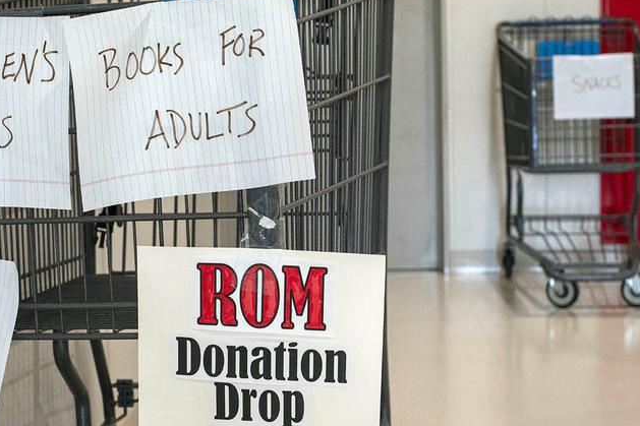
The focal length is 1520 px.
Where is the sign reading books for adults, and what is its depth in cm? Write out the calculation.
Location: (190, 98)
Edges: (76, 120), (300, 75)
Apparent size = √((300 - 76)² + (120 - 75)²) = 228 px
True size ≈ 25.7 cm
Depth = focal length · true size / apparent size = 1520 · 25.7 / 228 = 171.3 cm
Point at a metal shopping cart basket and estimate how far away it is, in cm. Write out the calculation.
Location: (573, 155)
Edges: (559, 20), (573, 303)
Apparent size = √((573 - 559)² + (303 - 20)²) = 283 px
True size ≈ 90.7 cm
Depth = focal length · true size / apparent size = 1520 · 90.7 / 283 = 487.2 cm
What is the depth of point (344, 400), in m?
1.732
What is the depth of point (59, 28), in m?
1.729
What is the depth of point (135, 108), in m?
1.716
